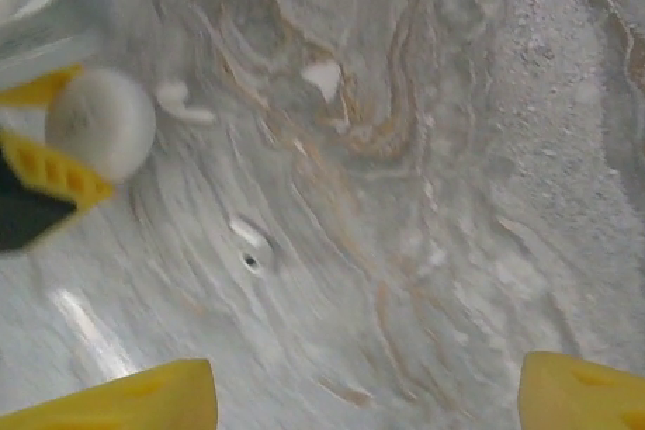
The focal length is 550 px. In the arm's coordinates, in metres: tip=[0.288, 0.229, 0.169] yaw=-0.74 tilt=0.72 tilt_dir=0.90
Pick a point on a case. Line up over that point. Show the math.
Case: pixel (100, 122)
Spot straight below the gripper: (388, 350)
Gap right in the image ≈ -0.112 m
Gap up in the image ≈ 0.091 m
Image right, in the arm's axes = (cos(yaw), sin(yaw)) = (cos(-0.74), sin(-0.74)) = (0.738, -0.674)
Image up, in the arm's axes = (-sin(yaw), cos(yaw)) = (0.674, 0.738)
Move = gap right × image right + gap up × image up = -0.112 × (0.738, -0.674) + 0.091 × (0.674, 0.738) = (-0.021, 0.143) m
Goal = tip + move = (0.288, 0.229) + (-0.021, 0.143) = (0.267, 0.372) m
Distance to move = √((-0.021)² + 0.143²) = 0.145 m
Lined up to begin with (within 0.02 m)? 0.145 ≥ 0.02, so no
